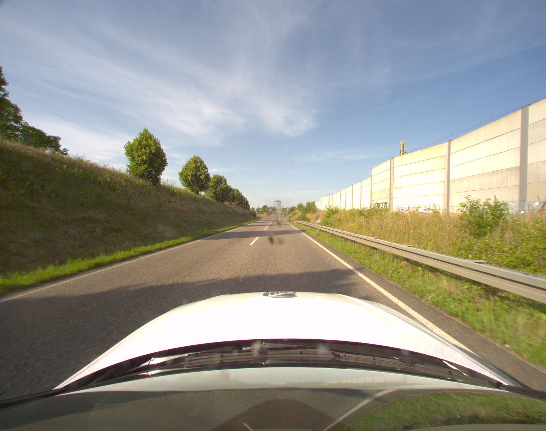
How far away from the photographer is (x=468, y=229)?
682 centimetres

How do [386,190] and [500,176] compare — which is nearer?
[500,176]

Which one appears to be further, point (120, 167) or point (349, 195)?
point (349, 195)

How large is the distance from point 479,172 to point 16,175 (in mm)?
26386

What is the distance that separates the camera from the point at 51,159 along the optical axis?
14195 millimetres

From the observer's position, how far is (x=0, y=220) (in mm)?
7687

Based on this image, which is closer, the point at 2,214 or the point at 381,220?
the point at 2,214

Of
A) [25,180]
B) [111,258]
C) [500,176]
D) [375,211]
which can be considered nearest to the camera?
[111,258]

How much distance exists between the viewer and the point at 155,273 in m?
5.43

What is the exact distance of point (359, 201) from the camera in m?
36.1

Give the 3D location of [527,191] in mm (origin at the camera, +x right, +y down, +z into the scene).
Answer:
(12908, -1152, 10504)

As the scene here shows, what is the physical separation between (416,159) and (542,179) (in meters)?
8.99

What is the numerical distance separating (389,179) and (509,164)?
385 inches

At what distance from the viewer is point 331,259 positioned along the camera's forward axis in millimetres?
6923

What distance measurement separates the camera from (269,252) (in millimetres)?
8541

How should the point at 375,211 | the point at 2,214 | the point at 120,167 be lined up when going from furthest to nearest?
the point at 120,167
the point at 375,211
the point at 2,214

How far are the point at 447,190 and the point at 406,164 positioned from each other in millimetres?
4541

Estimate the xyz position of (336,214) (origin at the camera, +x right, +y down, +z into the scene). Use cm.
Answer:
(737, 3, 2501)

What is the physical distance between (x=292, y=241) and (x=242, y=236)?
180 inches

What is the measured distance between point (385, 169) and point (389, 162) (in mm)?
918

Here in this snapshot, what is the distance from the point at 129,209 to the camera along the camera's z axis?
15.5m

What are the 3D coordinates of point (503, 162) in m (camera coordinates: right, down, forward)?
(13.05, -2.95, 11.78)

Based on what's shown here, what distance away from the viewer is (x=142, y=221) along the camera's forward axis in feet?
50.2
